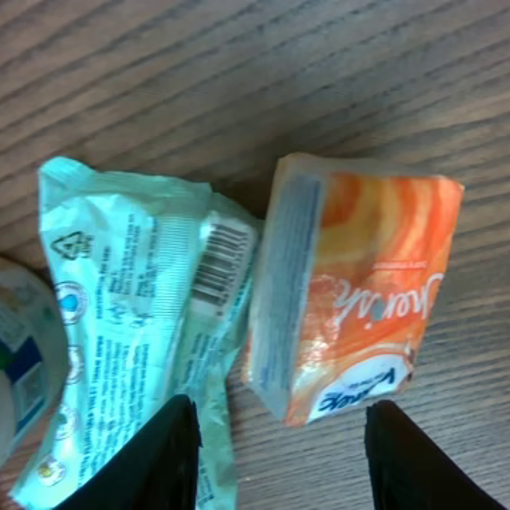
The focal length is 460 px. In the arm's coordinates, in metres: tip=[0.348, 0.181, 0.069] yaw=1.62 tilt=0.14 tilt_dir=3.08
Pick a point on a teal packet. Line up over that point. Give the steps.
Teal packet: pixel (149, 240)
Where the gripper would land: (293, 352)
Error right in the image: about -0.043 m
Error up in the image: about 0.024 m
Image right, in the arm's axes = (cos(yaw), sin(yaw)) = (cos(1.62), sin(1.62)) = (-0.049, 0.999)
Image up, in the arm's axes = (-sin(yaw), cos(yaw)) = (-0.999, -0.049)
Move = error right * image right + error up * image up = -0.043 * (-0.049, 0.999) + 0.024 * (-0.999, -0.049) = (-0.022, -0.044) m
Goal = tip + move = (0.348, 0.181) + (-0.022, -0.044) = (0.326, 0.137) m
Length of the move = sqrt((-0.022)^2 + (-0.044)^2) = 0.049 m
Lined up to begin with (within 0.02 m)? 0.049 >= 0.02, so no
